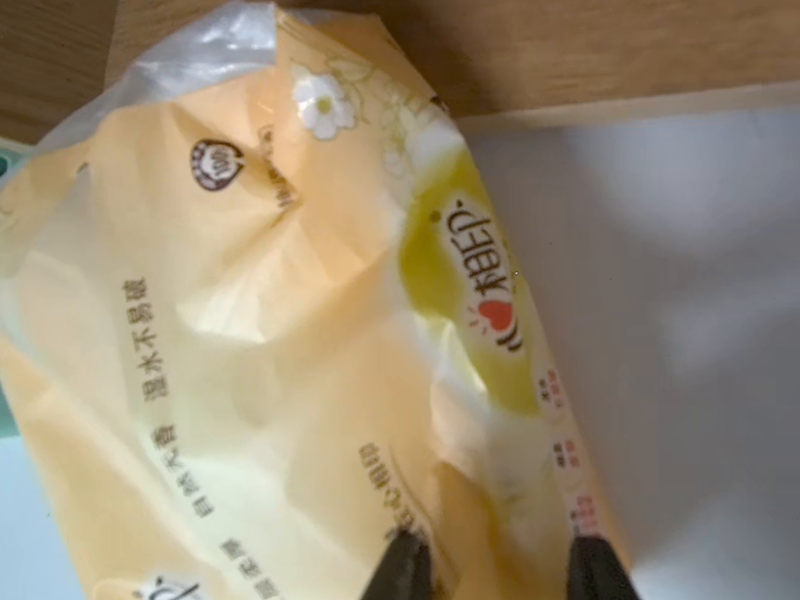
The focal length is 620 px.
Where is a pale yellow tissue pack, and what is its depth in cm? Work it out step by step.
Location: (264, 336)
Edge pixels: (56, 521), (535, 307)
Span in pixels = √((535 − 56)² + (521 − 307)²) = 525 px
Real span ≈ 9.2 cm
Depth = focal length × real span ÷ span in pixels = 620 × 9.2 ÷ 525 = 10.9 cm
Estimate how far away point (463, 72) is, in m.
0.137
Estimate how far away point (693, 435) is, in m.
0.122
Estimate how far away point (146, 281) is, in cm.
10.5
